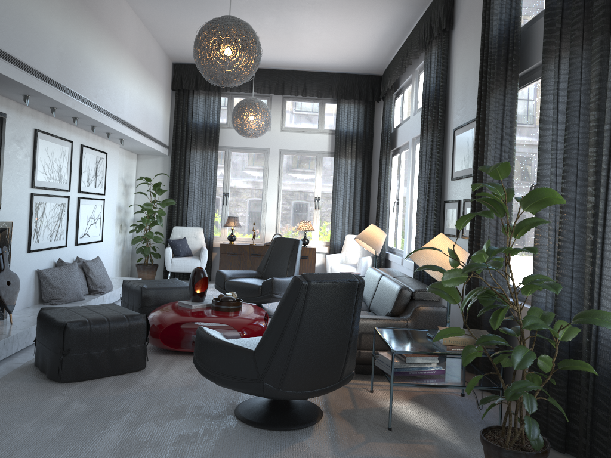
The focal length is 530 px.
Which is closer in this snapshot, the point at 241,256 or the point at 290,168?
the point at 241,256

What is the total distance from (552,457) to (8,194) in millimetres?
4164

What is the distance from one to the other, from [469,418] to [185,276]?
5775mm

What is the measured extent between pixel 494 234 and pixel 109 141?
4919mm

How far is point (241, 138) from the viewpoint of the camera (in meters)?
8.19

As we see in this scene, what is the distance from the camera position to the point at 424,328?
11.3ft

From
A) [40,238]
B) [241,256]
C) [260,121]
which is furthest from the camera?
[241,256]

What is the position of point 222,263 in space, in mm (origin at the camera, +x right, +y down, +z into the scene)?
(-1198, 813, 7665)

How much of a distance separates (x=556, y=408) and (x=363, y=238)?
123 inches

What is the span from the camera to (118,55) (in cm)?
557

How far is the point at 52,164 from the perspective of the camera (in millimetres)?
4968

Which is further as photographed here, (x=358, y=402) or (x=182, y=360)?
(x=182, y=360)

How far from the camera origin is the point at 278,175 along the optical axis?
8.21m

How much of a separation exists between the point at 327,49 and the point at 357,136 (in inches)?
62.3

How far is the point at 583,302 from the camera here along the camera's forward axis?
2.50 m

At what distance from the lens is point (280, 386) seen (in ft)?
8.20

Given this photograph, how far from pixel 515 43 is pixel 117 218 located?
5.75 m

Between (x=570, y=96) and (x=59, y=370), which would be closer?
(x=570, y=96)

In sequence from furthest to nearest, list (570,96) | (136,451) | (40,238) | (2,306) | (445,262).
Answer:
(40,238), (2,306), (445,262), (570,96), (136,451)

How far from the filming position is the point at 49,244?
5.00 meters

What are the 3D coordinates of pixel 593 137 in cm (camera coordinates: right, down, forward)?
(131, -32, 241)

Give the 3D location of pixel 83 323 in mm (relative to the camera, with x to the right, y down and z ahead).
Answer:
(-1361, 711, 3245)

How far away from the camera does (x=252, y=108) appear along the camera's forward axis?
254 inches
